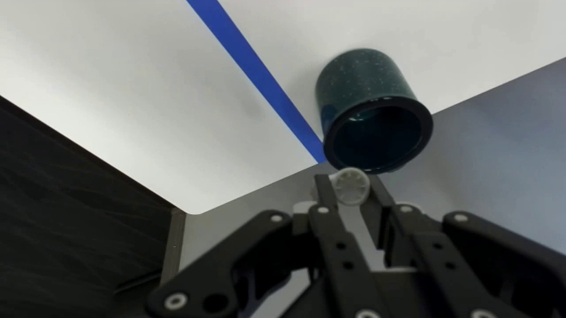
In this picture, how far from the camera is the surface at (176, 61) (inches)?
13.0 inches.
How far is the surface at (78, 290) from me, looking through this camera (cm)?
200.3 centimeters.
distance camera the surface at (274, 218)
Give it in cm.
11.8 centimeters.
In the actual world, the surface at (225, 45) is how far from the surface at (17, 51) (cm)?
19.8 centimeters.
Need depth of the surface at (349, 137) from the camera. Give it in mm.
356 millimeters.
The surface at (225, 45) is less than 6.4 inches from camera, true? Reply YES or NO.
NO.
